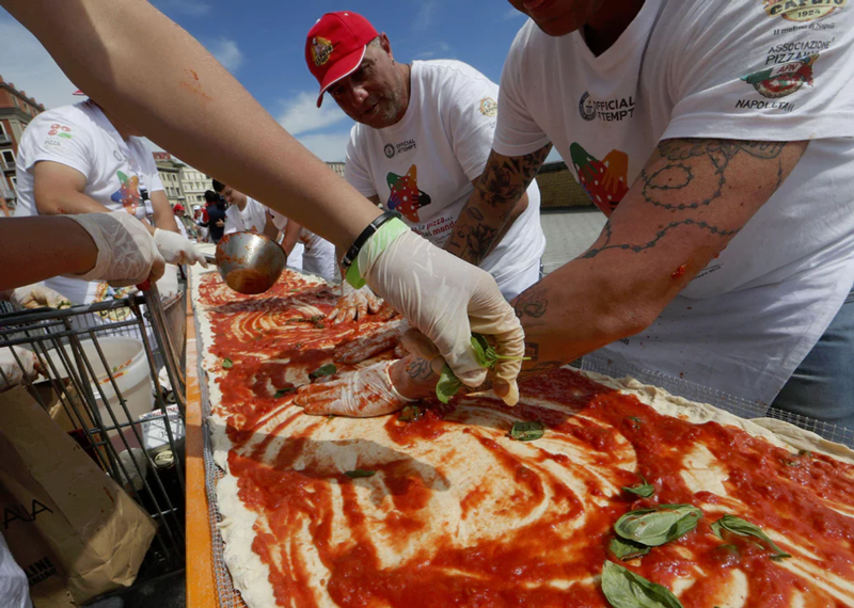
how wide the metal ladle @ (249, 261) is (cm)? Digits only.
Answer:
14
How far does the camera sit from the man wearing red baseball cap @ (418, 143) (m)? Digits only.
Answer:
1.13
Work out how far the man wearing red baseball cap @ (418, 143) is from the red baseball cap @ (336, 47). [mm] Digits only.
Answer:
257
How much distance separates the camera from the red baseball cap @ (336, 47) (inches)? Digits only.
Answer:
40
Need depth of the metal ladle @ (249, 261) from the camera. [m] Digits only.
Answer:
1.09
